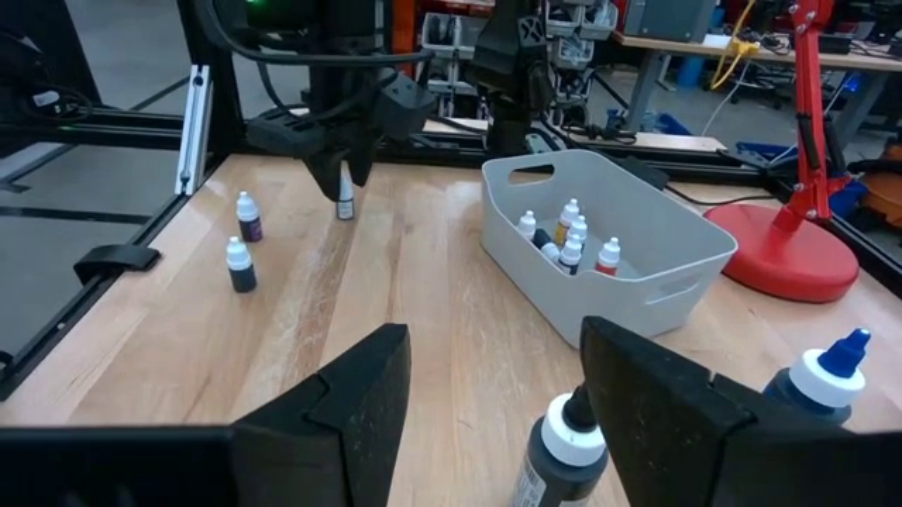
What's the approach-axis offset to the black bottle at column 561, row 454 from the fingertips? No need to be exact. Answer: 5 cm
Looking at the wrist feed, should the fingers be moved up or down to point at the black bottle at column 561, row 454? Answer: down
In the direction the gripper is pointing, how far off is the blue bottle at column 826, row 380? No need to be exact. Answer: 9 cm
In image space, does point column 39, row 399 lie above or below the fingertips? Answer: below
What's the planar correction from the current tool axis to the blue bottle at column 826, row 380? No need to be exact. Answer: right: 17 cm and down: 8 cm
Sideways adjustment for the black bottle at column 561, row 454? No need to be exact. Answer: right: 3 cm
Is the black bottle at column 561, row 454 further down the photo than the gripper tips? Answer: yes
